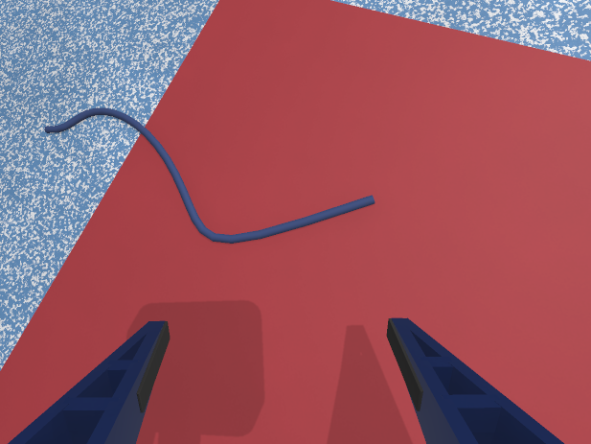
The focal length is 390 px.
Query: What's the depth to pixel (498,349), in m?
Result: ~0.132 m
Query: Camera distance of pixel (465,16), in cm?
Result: ~16.5 cm
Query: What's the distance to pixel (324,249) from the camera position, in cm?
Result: ~15.0 cm
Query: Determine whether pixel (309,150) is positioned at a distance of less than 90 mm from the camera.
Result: No
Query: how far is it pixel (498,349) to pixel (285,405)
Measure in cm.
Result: ~7.2 cm
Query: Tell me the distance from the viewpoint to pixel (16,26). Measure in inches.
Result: ~8.6 in
